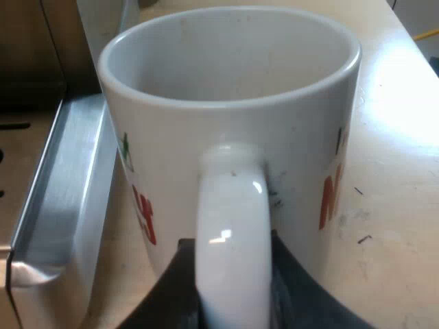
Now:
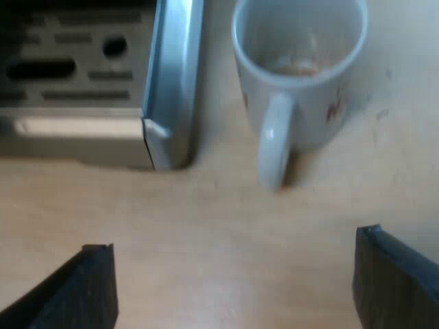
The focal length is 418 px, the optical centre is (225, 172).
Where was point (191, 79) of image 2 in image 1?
[100, 201]
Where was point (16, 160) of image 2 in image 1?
out of view
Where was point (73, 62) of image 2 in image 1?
out of view
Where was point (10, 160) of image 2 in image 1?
out of view
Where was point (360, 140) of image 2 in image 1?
[345, 277]
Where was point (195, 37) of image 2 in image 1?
[109, 149]
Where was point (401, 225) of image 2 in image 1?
out of view
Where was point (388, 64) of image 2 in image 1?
[357, 181]
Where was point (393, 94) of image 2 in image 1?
[372, 216]
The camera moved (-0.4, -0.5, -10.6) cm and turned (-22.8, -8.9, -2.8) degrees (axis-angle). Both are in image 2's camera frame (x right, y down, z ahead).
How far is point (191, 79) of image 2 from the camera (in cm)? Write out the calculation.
Same point in image 1: (100, 201)
Lens distortion: small
Without the rotation = (100, 201) rotated by (22.8, 8.9, 2.8) degrees = (167, 26)
Shift in y = 26 - 79 = -53 px
Pixels from centre = 26 - 172 = -146 px
Depth = (focal length * move down - pixels from centre * move ahead) / shift = (418 * (-0.5) - (-146) * (-10.6)) / (-53) = (-209 - 1547.6) / (-53) = -1756.6 / (-53) = 33.1 cm
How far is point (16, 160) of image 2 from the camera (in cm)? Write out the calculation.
Same point in image 1: out of view, so can't triangulate
Depth ~ 36.3 cm
